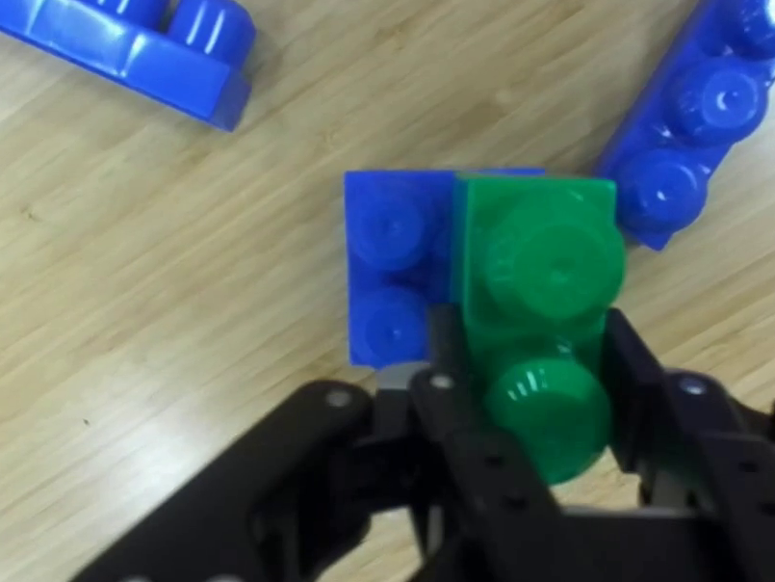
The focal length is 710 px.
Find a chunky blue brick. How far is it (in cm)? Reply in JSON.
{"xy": [389, 274], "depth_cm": 21.2}
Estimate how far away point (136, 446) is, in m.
0.279
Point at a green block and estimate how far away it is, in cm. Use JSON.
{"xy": [556, 253], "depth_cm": 13.8}
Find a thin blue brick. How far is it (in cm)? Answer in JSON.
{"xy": [704, 101], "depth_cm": 20.7}
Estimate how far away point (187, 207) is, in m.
0.262
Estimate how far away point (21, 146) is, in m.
0.262
